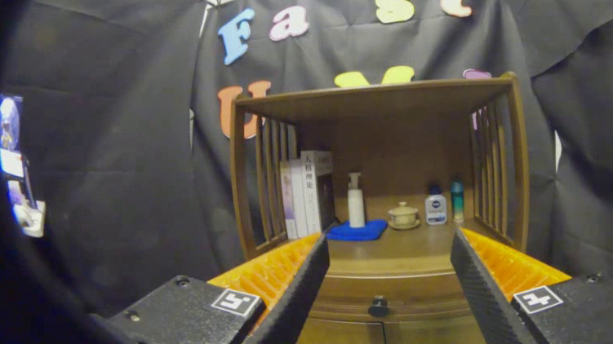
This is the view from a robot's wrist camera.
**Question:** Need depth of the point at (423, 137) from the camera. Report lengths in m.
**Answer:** Roughly 0.721 m.

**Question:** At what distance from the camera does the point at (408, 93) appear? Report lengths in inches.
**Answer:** 17.7 in or so.

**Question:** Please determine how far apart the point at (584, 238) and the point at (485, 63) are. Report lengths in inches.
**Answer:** Around 40.5 in.

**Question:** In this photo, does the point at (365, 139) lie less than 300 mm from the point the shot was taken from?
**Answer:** No

